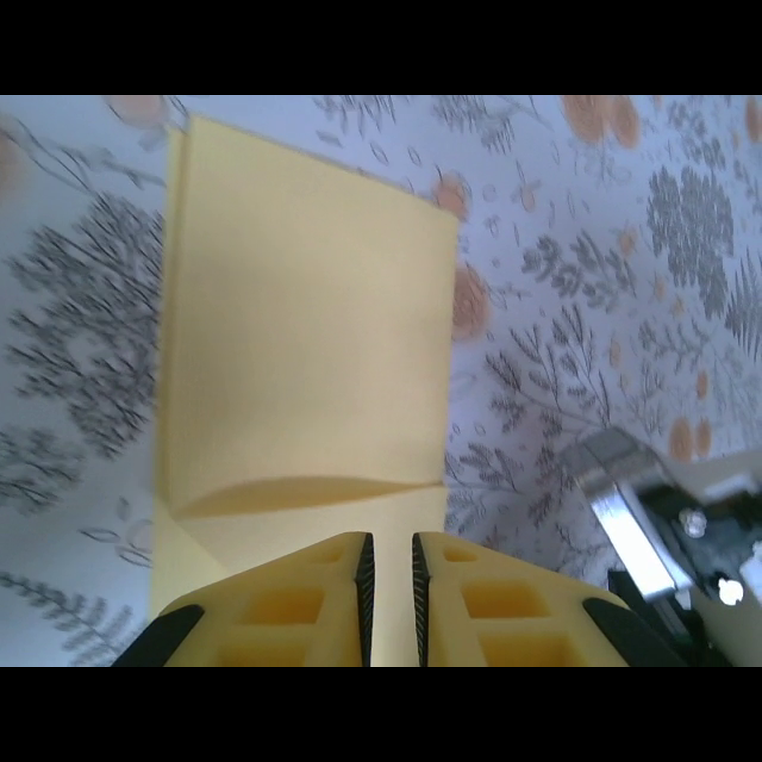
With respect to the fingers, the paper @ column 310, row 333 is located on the left.
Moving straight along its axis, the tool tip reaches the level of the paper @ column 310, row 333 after 59 millimetres.
